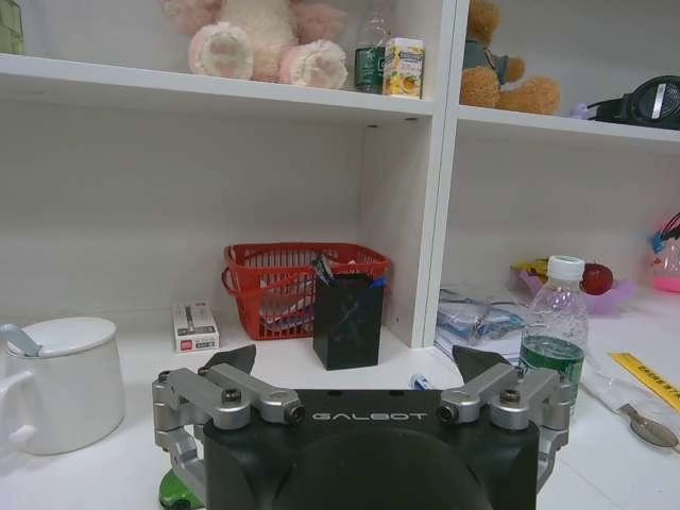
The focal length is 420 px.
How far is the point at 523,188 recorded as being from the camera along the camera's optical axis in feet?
2.98

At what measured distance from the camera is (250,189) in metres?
0.72

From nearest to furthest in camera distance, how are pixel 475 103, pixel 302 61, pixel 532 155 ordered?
pixel 302 61
pixel 475 103
pixel 532 155

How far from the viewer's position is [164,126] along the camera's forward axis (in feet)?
2.16

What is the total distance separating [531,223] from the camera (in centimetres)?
93.5

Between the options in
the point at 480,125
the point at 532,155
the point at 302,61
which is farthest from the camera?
the point at 532,155

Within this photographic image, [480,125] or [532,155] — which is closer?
[480,125]

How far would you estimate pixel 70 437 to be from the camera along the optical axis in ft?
1.18

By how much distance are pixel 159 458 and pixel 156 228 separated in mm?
422

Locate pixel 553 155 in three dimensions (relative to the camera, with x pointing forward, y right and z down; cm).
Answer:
(91.0, 47.8, -22.6)

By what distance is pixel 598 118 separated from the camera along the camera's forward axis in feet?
2.76

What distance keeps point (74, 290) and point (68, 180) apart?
0.581 ft

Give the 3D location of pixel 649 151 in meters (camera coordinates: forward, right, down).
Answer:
(0.911, 0.692, -0.236)

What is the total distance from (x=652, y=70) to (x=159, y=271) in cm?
114.6

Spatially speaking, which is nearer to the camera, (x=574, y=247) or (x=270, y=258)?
(x=270, y=258)

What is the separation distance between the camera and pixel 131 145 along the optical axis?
65.0 centimetres

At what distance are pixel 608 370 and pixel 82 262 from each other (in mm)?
805

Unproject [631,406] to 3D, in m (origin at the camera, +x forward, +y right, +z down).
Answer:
(0.458, 0.328, 0.164)

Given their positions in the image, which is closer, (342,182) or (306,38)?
(306,38)

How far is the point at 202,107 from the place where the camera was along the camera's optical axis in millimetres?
570

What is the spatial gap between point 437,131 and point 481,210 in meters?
0.39

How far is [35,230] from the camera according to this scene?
634 mm

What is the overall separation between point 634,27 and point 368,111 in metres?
0.78
